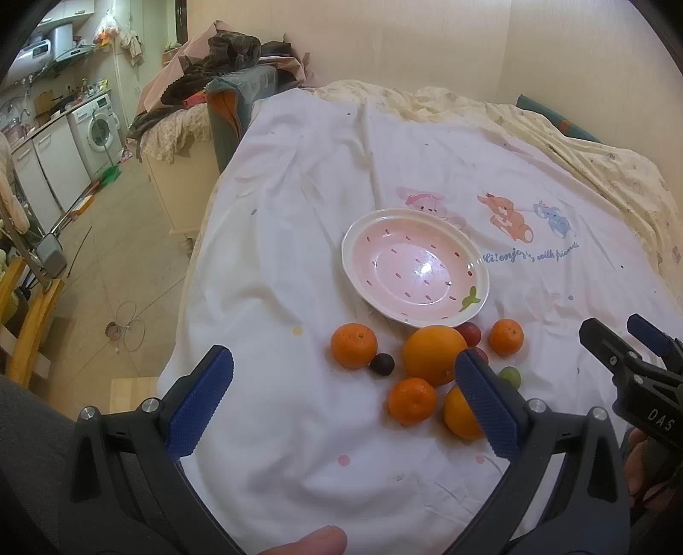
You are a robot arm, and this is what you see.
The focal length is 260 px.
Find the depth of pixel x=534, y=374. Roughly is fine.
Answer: 226 mm
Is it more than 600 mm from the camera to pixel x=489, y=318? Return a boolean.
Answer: false
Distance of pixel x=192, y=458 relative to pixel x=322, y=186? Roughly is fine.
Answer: 420 mm
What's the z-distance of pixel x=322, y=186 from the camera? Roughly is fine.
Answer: 429 mm
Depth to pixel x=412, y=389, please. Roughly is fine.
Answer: 205 mm
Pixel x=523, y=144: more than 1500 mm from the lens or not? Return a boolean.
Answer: false
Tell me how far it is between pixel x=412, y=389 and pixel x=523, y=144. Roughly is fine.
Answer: 1043 mm
